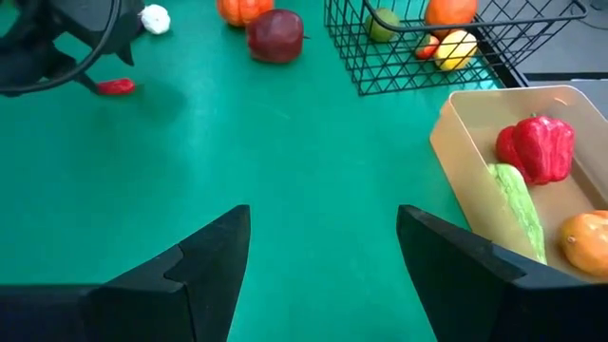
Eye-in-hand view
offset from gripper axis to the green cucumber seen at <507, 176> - Right by 20.3 cm, down by 6.4 cm.
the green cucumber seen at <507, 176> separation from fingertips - 29.2 cm.
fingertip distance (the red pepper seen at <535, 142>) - 33.8 cm.
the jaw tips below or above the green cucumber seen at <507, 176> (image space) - Below.
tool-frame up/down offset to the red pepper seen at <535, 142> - Down by 3.6 cm.
